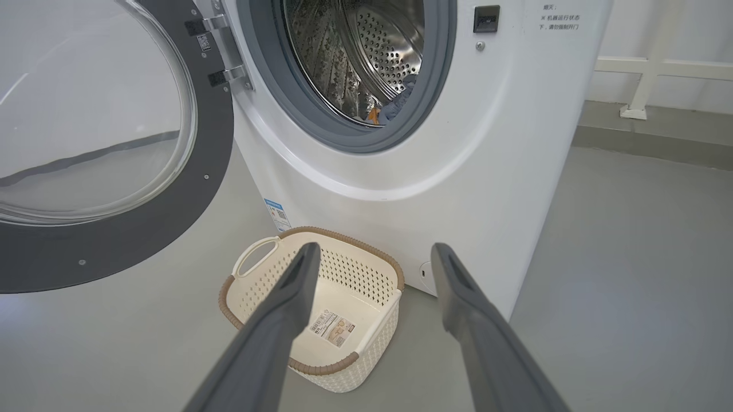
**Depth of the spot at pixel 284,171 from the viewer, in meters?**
It's 0.521 m away.

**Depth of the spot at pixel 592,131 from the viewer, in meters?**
It's 0.739 m away.

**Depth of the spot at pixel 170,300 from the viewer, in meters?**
It's 0.603 m away.

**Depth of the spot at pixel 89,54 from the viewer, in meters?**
It's 0.317 m away.

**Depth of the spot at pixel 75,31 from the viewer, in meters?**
It's 0.300 m away.

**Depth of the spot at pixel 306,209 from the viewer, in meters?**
It's 0.556 m away.

